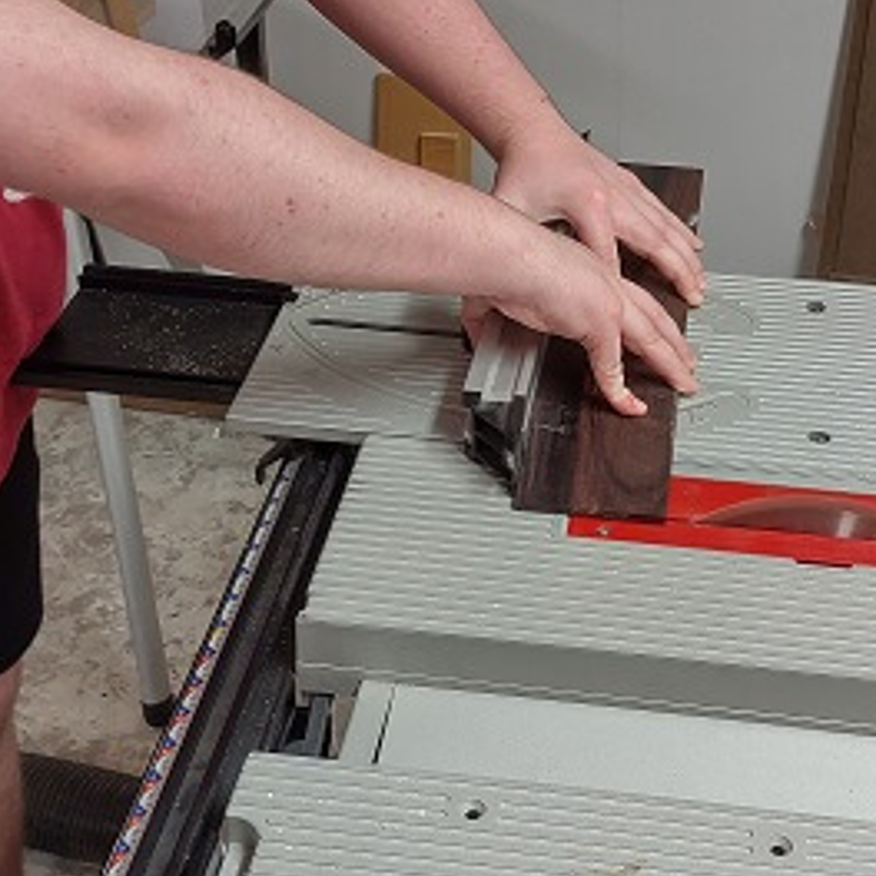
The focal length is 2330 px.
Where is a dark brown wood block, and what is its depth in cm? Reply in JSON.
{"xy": [588, 426], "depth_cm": 140.9}
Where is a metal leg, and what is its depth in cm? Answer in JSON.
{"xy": [131, 539], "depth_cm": 221.5}
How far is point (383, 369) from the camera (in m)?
1.495
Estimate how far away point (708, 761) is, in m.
1.273
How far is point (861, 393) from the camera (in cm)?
147.3
